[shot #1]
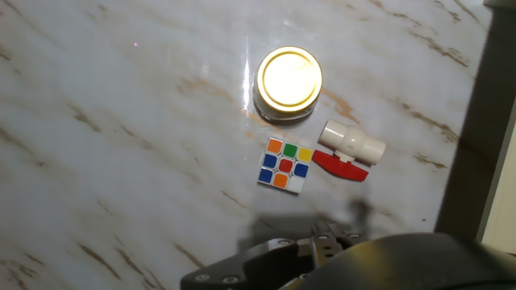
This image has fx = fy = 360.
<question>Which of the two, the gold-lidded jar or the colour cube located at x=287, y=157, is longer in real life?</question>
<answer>the gold-lidded jar</answer>
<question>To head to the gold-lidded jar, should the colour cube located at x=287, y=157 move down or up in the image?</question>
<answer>up</answer>
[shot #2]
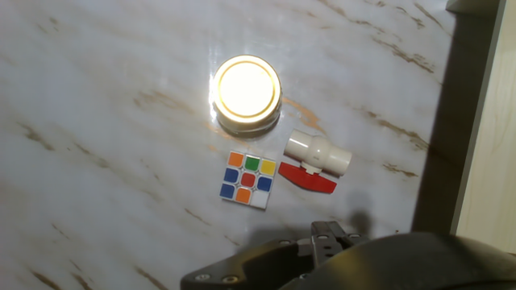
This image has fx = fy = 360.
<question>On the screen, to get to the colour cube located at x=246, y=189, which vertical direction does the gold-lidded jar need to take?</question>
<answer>down</answer>
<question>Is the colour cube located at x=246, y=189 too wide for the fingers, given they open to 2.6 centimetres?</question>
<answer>yes</answer>
